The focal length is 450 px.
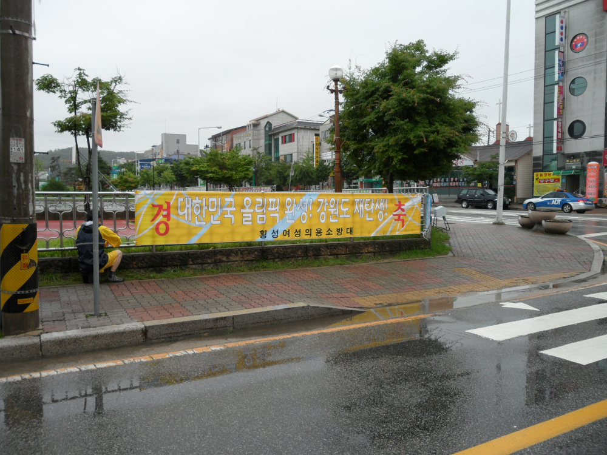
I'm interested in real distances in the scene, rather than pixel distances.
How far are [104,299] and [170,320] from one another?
157 centimetres

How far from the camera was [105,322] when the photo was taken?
5.61 metres

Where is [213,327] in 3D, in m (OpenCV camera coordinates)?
(-1.18, 1.32, 5.95)

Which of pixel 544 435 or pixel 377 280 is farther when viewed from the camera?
pixel 377 280

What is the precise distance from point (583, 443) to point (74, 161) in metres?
22.2

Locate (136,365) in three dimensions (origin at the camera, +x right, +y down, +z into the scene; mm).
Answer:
(-1742, 1444, 4703)

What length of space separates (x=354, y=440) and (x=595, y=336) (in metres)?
4.09

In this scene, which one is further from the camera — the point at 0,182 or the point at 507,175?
the point at 507,175

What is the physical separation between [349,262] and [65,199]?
595cm

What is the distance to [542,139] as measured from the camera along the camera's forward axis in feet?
123

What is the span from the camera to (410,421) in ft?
11.5

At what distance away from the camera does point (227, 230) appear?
9.18 meters

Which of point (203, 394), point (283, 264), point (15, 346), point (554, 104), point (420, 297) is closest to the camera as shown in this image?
point (203, 394)

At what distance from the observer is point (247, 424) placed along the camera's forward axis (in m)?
3.46

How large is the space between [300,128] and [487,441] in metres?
70.5

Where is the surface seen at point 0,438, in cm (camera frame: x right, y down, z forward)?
(-218, 152, 324)

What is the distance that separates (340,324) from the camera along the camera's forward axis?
20.8ft

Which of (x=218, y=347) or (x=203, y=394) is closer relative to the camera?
(x=203, y=394)

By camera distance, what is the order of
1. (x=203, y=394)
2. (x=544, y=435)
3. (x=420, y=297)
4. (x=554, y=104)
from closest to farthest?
1. (x=544, y=435)
2. (x=203, y=394)
3. (x=420, y=297)
4. (x=554, y=104)

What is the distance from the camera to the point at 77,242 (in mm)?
7266

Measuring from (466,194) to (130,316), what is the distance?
33845 mm

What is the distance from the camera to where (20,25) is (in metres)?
5.07

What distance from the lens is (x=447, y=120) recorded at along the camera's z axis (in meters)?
13.8
